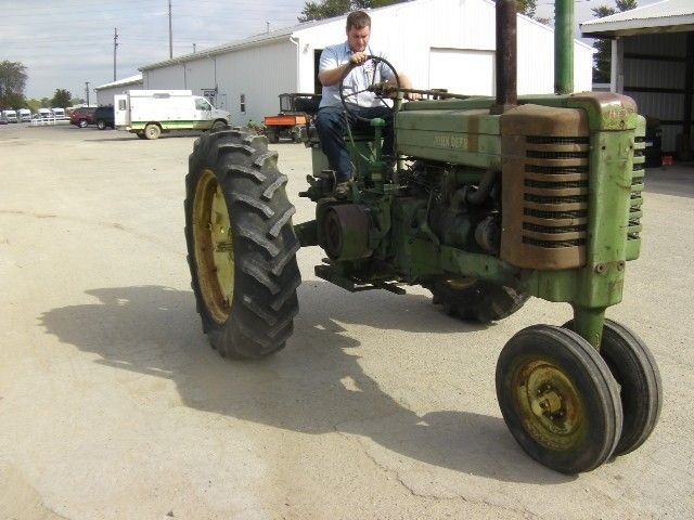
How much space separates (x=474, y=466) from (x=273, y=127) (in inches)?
1027

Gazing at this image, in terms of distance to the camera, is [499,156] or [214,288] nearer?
[499,156]

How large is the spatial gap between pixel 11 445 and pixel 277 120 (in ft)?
84.2

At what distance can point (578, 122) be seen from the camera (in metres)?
3.25

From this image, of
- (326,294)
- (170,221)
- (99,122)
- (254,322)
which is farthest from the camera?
(99,122)

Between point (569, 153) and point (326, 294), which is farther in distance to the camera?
point (326, 294)

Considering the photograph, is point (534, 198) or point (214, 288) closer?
point (534, 198)

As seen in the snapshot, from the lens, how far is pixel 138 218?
36.0ft

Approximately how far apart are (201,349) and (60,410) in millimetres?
1208

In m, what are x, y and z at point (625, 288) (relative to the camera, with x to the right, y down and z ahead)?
(2.38, 0.25, 6.68)

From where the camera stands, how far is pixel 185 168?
61.9ft

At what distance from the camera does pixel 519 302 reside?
17.9 ft

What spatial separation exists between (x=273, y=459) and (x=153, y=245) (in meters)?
5.71

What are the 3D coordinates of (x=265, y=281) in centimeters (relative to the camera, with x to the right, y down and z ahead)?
(-47, 12, 451)

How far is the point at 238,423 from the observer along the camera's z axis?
408 cm

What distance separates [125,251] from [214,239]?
3409mm

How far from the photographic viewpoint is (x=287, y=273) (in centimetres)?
458

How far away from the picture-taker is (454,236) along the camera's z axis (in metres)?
4.16

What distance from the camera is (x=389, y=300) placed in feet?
21.2

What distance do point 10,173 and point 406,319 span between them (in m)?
14.8

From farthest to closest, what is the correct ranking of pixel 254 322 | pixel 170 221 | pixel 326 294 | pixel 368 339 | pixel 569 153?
1. pixel 170 221
2. pixel 326 294
3. pixel 368 339
4. pixel 254 322
5. pixel 569 153

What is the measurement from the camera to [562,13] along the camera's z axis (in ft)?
15.0

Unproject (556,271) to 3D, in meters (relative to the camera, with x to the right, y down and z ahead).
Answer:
(0.93, 0.05, 3.45)
